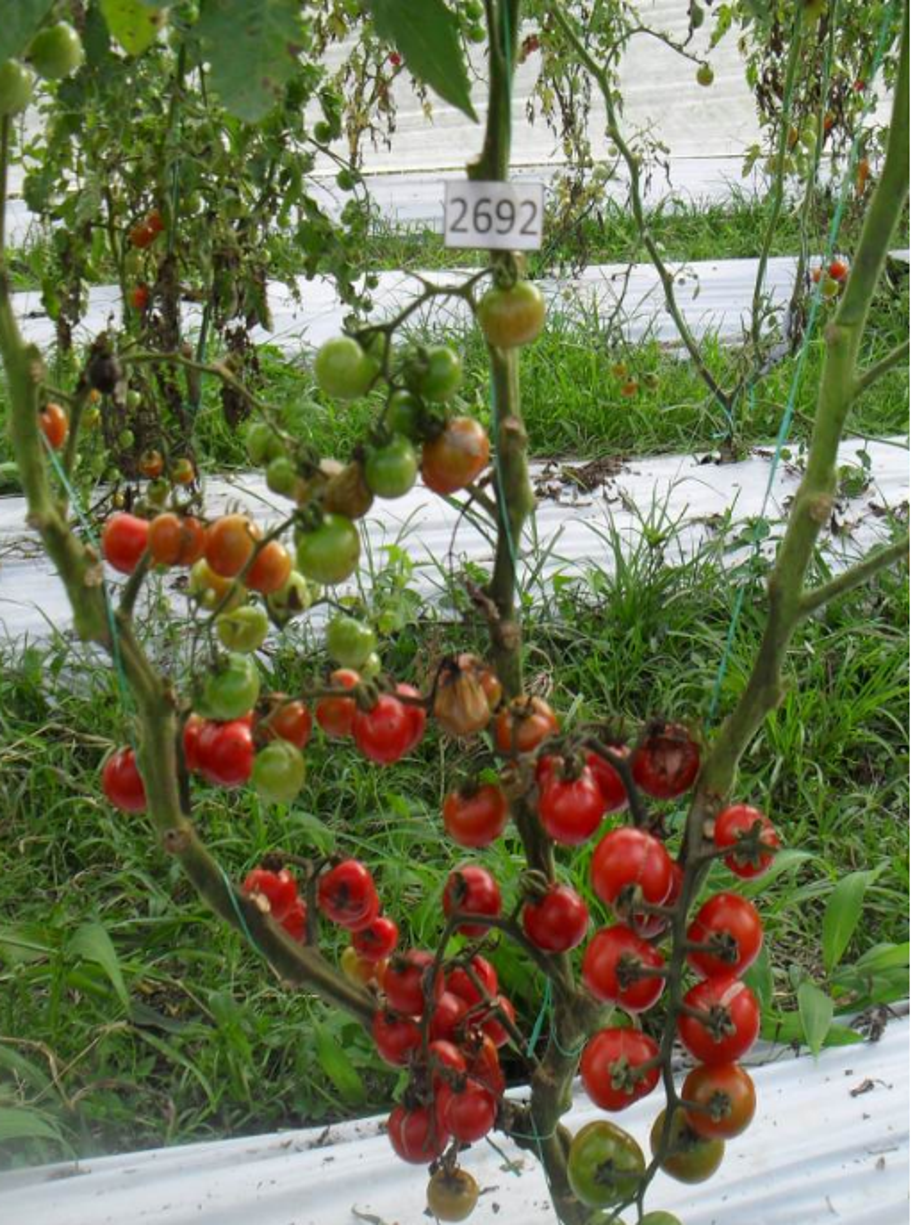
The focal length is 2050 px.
The real-world width of the green leaf at <844, 915> is close to two centimetres.
Of the pair the green unripe tomato at <605, 1165> and the green leaf at <844, 915>, the one farther out is the green leaf.
Looking through the camera, the cherry tomato at <632, 872> is about sixty-five centimetres away.
Edge to edge, the cherry tomato at <632, 872> spans three centimetres.
The green unripe tomato at <605, 1165> is approximately three centimetres in width.
